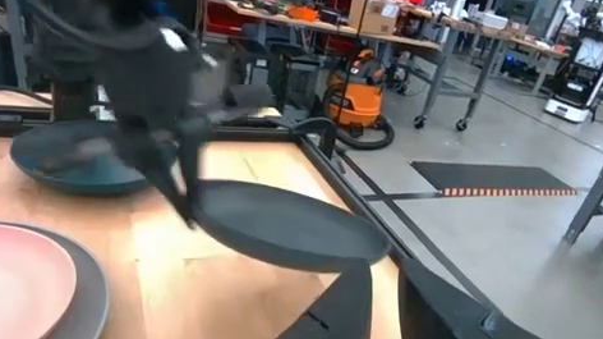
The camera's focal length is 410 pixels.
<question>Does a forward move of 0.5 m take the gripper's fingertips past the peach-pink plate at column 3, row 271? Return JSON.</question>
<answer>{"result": true}</answer>
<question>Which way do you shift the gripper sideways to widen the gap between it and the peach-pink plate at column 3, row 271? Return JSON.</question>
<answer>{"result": "right"}</answer>
